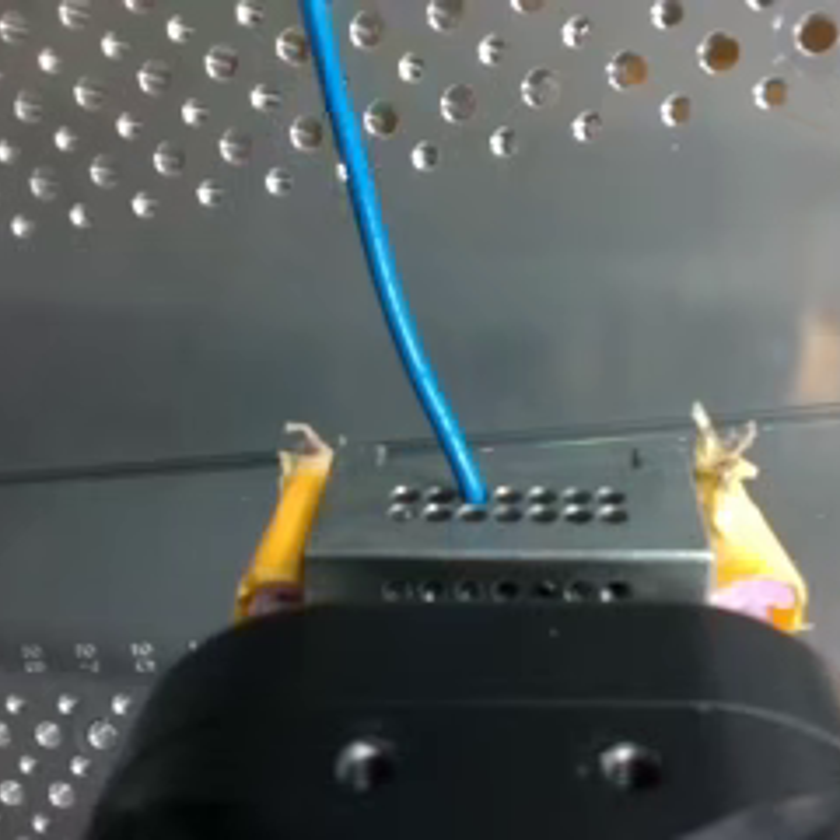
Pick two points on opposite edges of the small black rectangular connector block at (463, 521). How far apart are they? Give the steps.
Physical span ≈ 4.0 cm
Edges: (320, 521), (698, 521)
Span in pixels = 698 - 320 = 378 px
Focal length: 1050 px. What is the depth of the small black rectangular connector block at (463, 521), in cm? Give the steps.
Distance = focal length * physical span / span in pixels = 1050 * 4.0 / 378 = 11.1 cm
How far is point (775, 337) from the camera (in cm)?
25.6
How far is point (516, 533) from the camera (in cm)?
10.9
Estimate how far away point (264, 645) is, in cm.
8.6
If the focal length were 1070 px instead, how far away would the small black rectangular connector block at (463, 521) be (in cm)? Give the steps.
Distance = focal length * physical span / span in pixels = 1070 * 4.0 / 378 = 11.3 cm
